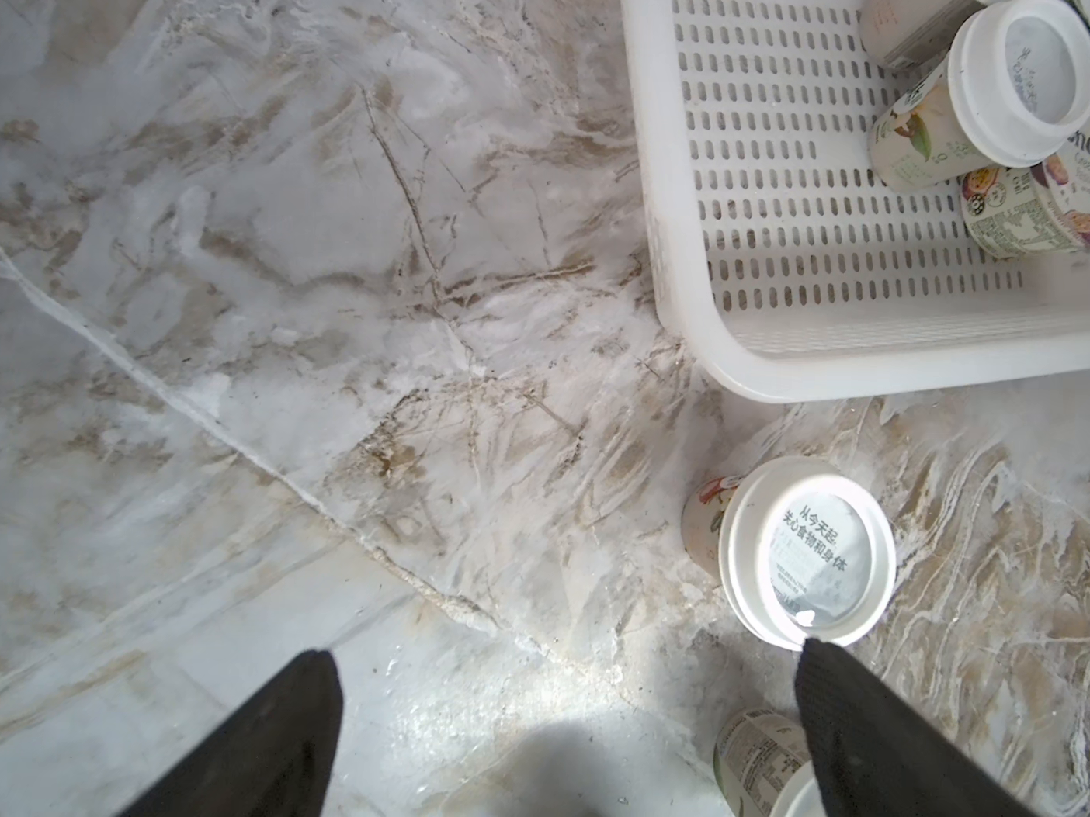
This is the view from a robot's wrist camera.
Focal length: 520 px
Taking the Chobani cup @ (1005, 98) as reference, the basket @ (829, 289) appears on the left side in the photo.
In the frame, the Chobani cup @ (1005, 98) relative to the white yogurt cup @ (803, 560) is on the right.
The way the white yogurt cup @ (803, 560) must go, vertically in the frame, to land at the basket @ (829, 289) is up.
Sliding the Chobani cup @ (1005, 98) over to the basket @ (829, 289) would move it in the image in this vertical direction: down.
